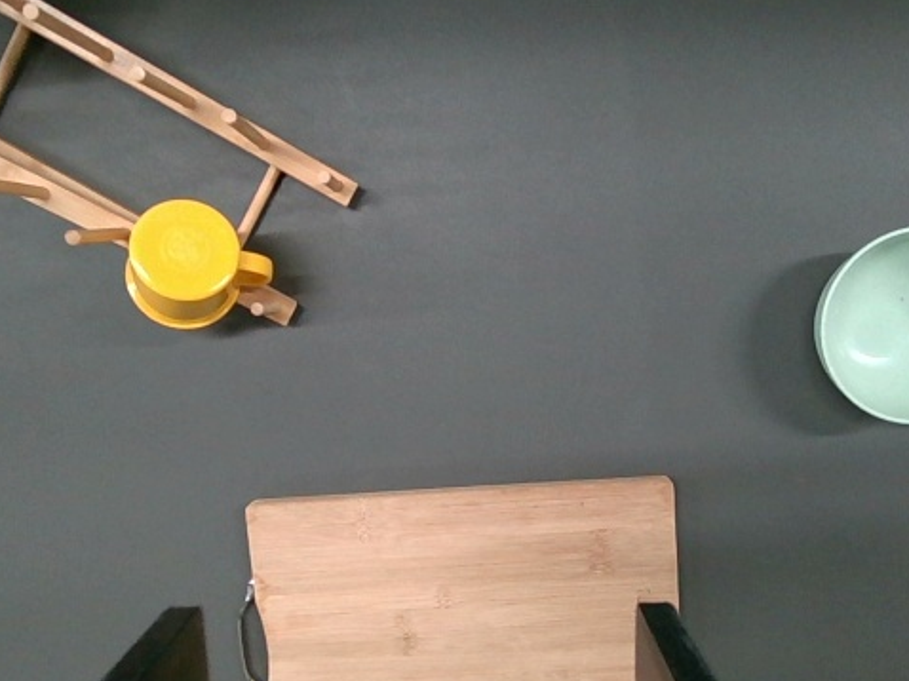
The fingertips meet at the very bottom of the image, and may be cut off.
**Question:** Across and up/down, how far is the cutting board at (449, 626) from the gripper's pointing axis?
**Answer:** 0.3 in to the left, 6.8 in down

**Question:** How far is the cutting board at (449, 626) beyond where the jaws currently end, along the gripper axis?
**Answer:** about 15.8 in

